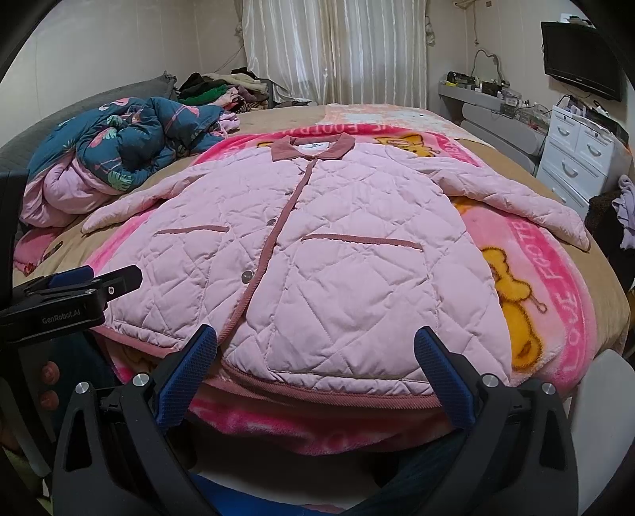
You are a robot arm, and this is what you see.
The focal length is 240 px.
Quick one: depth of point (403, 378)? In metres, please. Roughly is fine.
0.17 m.

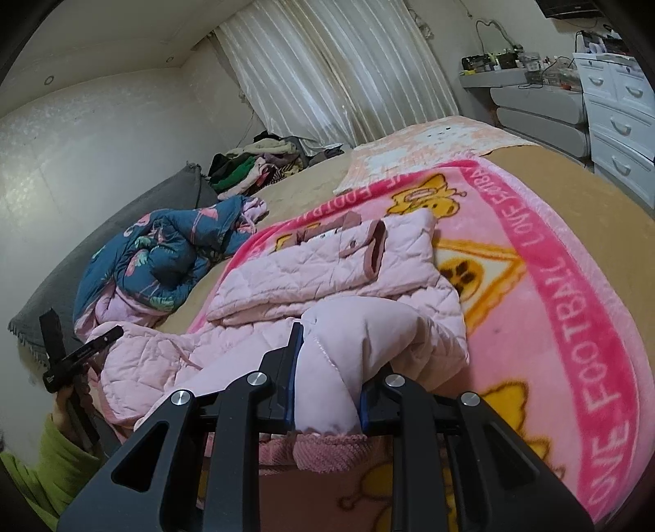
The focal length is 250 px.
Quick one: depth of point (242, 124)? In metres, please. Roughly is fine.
2.62 m.

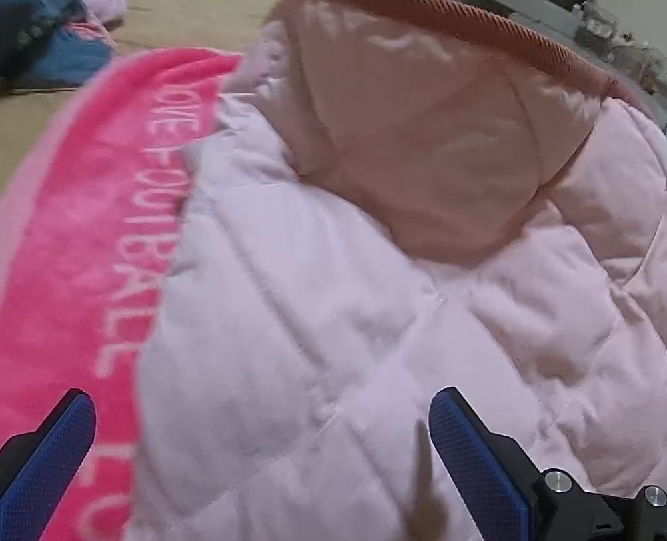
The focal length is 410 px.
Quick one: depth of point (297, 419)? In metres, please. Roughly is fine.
0.12 m.

